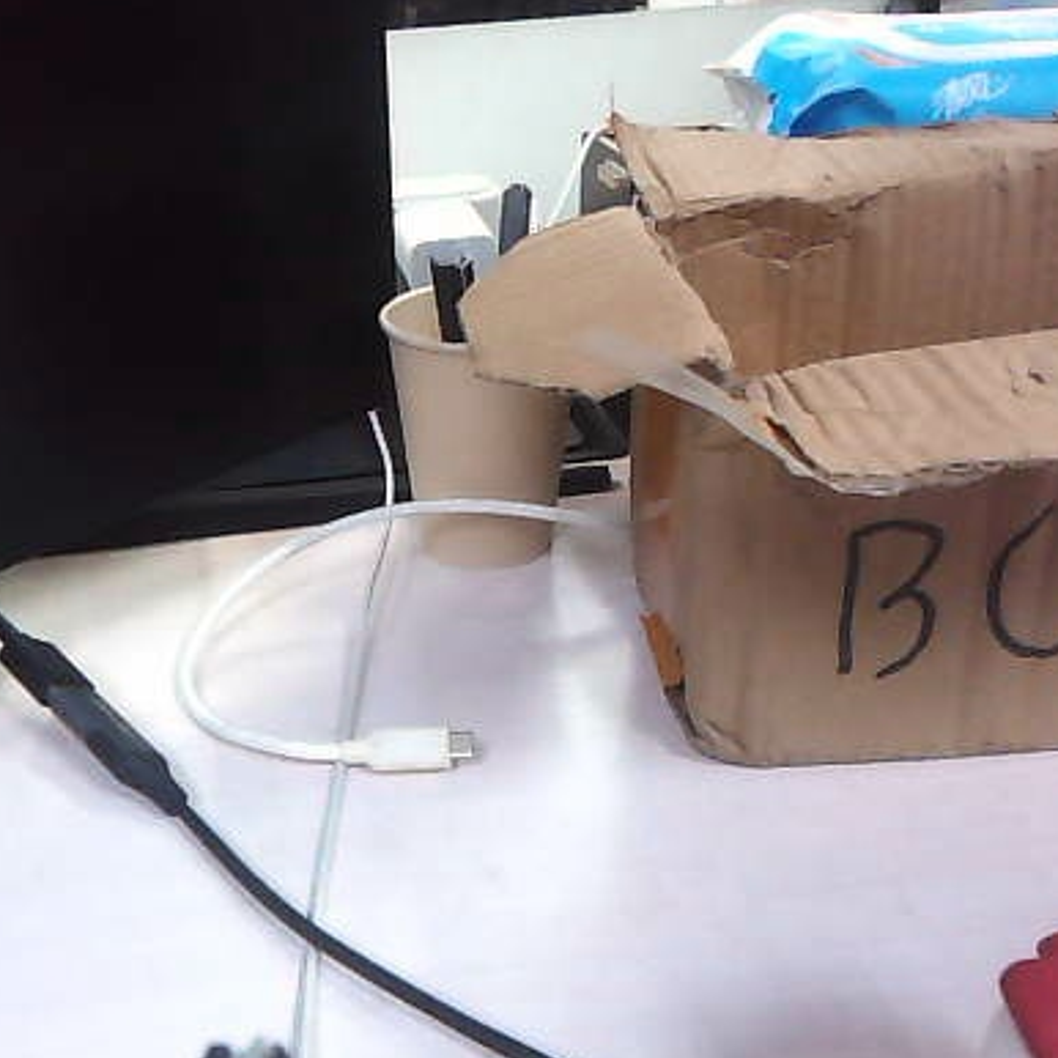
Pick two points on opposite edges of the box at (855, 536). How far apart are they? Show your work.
Real size ≈ 19.6 cm
Edge pixels: (842, 141), (863, 758)
Size in pixels = √((863 - 842)² + (758 - 141)²) = 617 px
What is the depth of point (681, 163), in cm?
39.6
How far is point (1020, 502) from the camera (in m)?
0.325
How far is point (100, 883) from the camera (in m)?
0.343
